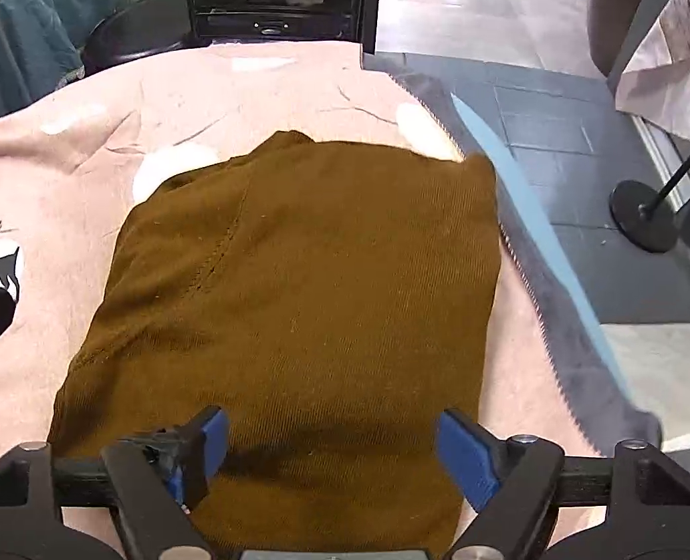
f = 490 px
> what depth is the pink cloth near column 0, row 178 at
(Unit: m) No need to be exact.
approximately 0.39 metres
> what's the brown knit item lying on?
a pink blanket with white spots
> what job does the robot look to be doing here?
probably folding a garment
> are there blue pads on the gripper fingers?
yes, on both
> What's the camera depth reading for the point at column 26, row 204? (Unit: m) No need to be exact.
approximately 0.37 metres
